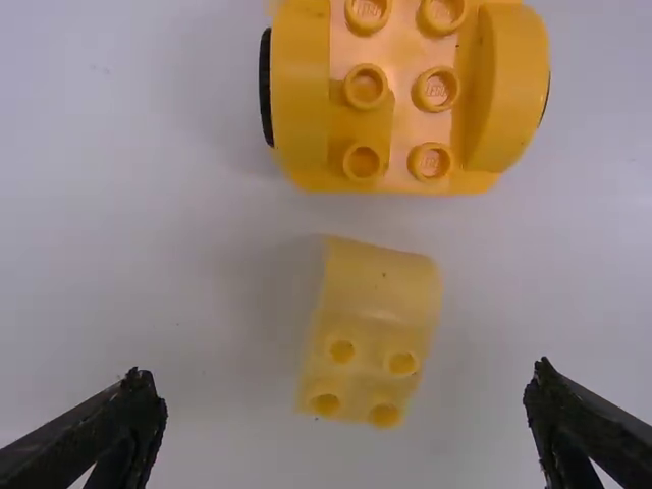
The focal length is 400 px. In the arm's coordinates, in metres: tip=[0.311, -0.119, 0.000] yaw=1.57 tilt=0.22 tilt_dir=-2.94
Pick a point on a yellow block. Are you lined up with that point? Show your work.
Yellow block: at (371, 330)
Where the gripper would land: (338, 372)
Error right in the image: about 0.009 m
Error up in the image: about 0.012 m
Image right, in the arm's axes = (cos(yaw), sin(yaw)) = (cos(1.57), sin(1.57)) = (0.001, 1.000)
Image up, in the arm's axes = (-sin(yaw), cos(yaw)) = (-1.000, 0.001)
Move = error right * image right + error up * image up = 0.009 * (0.001, 1.000) + 0.012 * (-1.000, 0.001) = (-0.012, 0.009) m
Goal = tip + move = (0.311, -0.119) + (-0.012, 0.009) = (0.299, -0.110) m
Distance to move = sqrt((-0.012)^2 + 0.009^2) = 0.015 m
Lined up (within 0.02 m)? 0.015 < 0.02, so yes
